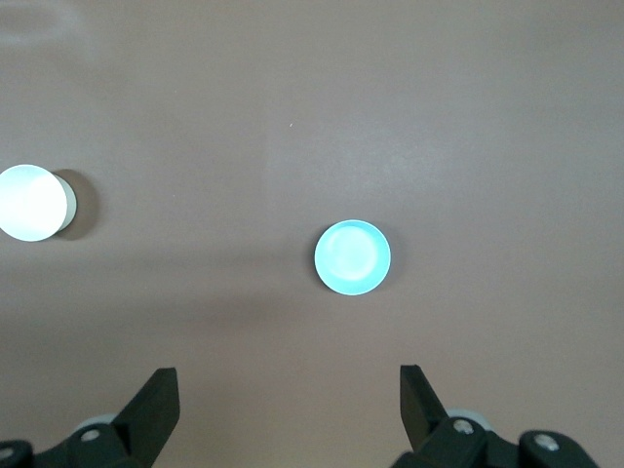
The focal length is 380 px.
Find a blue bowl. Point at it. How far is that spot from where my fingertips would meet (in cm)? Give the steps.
Where the fingertips would meet: pixel (289, 372), depth ≈ 16.4 cm
Blue bowl: pixel (352, 253), depth ≈ 63.4 cm
Ahead = object depth − fingertip depth = 63.4 − 16.4 = 47.0 cm
Right of the fingertips ≈ 7.4 cm
Down from the fingertips ≈ -2.9 cm
Straight-line distance = √(ahead² + right² + down²) = √(47.0² + 7.4² + (-2.9)²) = 47.7 cm
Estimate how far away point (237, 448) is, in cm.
67.6
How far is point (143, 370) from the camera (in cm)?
66.2
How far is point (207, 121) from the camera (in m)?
0.62
